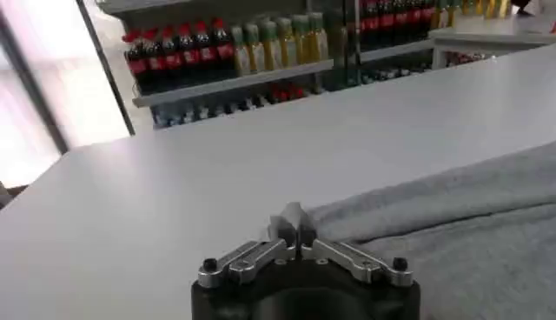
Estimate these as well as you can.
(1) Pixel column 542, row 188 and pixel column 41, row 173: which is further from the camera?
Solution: pixel column 41, row 173
